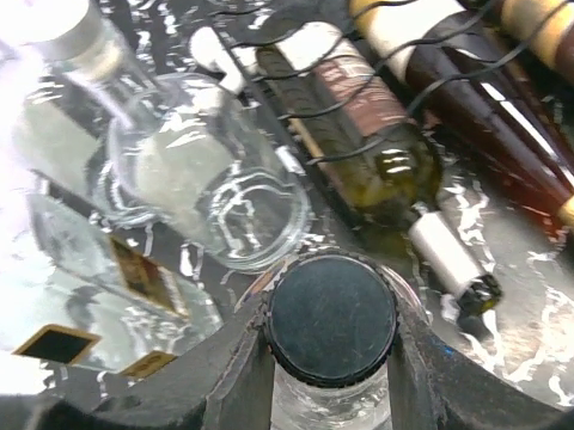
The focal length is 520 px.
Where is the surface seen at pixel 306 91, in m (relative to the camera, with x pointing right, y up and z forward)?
(0.016, 0.091, 0.389)

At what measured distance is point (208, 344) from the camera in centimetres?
10.5

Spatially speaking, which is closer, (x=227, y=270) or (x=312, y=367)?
(x=312, y=367)

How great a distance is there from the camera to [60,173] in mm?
409

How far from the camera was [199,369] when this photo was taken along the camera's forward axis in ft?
0.30

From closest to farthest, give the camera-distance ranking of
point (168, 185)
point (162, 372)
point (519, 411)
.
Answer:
point (519, 411), point (162, 372), point (168, 185)

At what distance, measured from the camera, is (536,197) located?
339mm

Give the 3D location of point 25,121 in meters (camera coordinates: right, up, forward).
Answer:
(-0.179, 0.064, 0.380)

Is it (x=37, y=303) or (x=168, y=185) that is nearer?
(x=37, y=303)

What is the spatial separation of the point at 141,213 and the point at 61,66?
22.8 centimetres

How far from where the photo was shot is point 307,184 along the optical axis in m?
0.45

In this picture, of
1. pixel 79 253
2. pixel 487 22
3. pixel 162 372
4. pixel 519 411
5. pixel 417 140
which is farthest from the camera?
pixel 487 22

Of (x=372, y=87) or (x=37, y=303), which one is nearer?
(x=37, y=303)

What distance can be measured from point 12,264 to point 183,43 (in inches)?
15.42

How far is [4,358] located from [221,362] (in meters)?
0.47

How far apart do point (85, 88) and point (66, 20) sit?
1.45 inches

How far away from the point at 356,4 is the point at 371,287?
36.7 cm

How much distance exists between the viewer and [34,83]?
0.38 m

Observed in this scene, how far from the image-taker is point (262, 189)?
36.1 centimetres

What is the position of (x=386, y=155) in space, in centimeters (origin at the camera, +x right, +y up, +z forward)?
(6.9, 4.0, 35.0)

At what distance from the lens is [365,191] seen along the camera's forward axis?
35.4cm

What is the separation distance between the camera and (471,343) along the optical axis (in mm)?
346

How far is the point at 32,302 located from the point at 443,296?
26.0 centimetres
